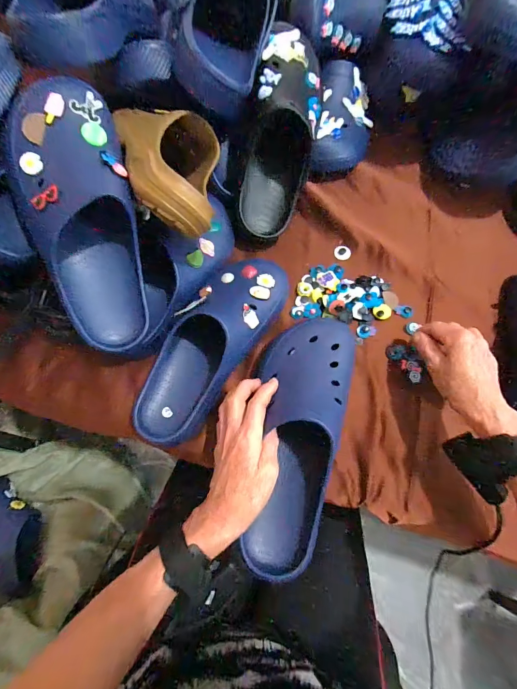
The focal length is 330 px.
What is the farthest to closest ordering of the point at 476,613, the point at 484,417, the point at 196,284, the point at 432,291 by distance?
1. the point at 476,613
2. the point at 432,291
3. the point at 196,284
4. the point at 484,417

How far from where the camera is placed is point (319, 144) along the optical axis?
515 mm

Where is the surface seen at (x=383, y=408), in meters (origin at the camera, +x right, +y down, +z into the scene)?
(0.163, 0.083, 0.428)

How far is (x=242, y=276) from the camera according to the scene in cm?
44.3

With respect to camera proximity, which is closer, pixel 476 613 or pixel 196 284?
pixel 196 284

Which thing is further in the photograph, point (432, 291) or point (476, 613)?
point (476, 613)

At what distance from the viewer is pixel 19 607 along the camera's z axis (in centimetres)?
64.5

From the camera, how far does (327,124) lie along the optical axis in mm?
527

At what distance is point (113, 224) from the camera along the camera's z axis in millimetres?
359

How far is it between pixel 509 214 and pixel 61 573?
109.2 cm

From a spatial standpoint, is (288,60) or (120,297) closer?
(120,297)

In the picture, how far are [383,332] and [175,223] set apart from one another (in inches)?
12.31

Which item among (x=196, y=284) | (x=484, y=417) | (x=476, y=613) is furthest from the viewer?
(x=476, y=613)

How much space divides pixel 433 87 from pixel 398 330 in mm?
387

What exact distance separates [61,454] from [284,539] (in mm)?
753

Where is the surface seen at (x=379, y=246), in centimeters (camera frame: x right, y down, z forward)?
(19.1, -15.4, 51.9)

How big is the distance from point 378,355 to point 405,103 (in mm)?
428

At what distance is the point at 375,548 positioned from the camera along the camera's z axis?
88.9 centimetres

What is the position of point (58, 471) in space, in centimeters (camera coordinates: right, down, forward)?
(-51.3, 32.7, 84.6)

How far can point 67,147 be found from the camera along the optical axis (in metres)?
0.341

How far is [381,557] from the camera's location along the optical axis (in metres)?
0.882

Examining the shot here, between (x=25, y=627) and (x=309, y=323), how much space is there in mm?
804

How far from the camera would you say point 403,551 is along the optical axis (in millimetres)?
862
